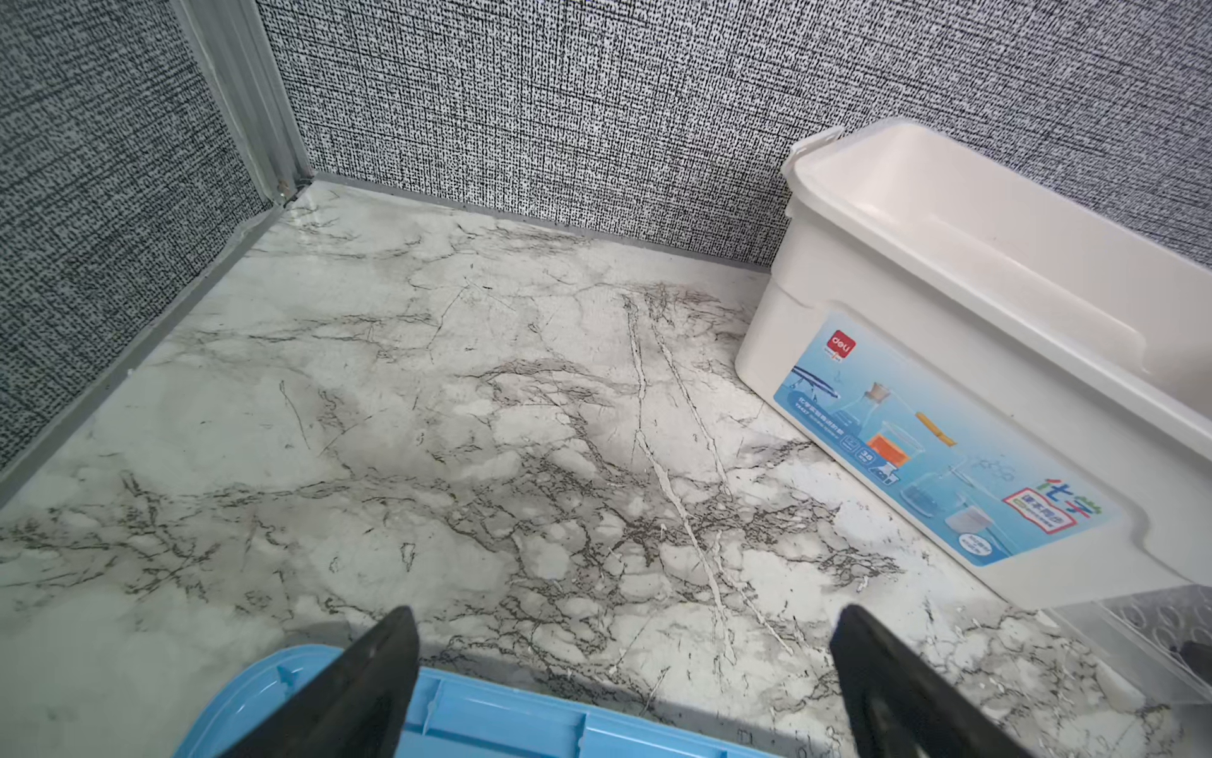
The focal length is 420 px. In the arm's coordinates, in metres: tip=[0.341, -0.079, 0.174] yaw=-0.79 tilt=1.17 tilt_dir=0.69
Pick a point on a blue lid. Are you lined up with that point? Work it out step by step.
Blue lid: at (469, 717)
Spot straight below the gripper: (557, 710)
Gap right in the picture: about -0.042 m
Gap up in the picture: about -0.003 m
Picture right, in the arm's axes = (cos(yaw), sin(yaw)) = (cos(-0.79), sin(-0.79)) = (0.704, -0.710)
Picture up, in the arm's axes = (-sin(yaw), cos(yaw)) = (0.710, 0.704)
Move = gap right * picture right + gap up * picture up = -0.042 * (0.704, -0.710) + (-0.003) * (0.710, 0.704) = (-0.032, 0.028) m
New position = tip + move = (0.341, -0.079) + (-0.032, 0.028) = (0.309, -0.051) m
Distance to move = sqrt((-0.032)^2 + 0.028^2) = 0.043 m
Lined up (within 0.02 m)? 0.043 >= 0.02, so no
